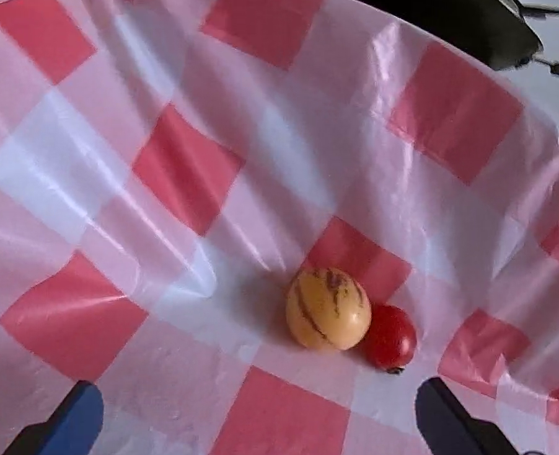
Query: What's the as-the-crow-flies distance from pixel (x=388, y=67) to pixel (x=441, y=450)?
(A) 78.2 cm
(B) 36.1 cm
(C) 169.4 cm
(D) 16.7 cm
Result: (D)
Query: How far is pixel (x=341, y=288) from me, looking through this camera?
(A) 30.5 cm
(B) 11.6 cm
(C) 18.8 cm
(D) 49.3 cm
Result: (C)
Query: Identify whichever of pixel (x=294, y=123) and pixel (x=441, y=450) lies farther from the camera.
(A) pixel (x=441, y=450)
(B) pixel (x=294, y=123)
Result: (B)
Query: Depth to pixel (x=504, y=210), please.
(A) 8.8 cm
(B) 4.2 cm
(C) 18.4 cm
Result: (C)
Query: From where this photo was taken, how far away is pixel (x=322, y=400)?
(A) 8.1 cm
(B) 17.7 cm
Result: (B)
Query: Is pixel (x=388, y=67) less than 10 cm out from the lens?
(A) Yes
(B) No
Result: (B)
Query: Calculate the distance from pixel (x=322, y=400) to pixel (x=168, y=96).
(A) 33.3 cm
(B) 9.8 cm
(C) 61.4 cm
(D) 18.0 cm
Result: (D)
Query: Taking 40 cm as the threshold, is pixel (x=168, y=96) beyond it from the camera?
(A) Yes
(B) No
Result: (B)
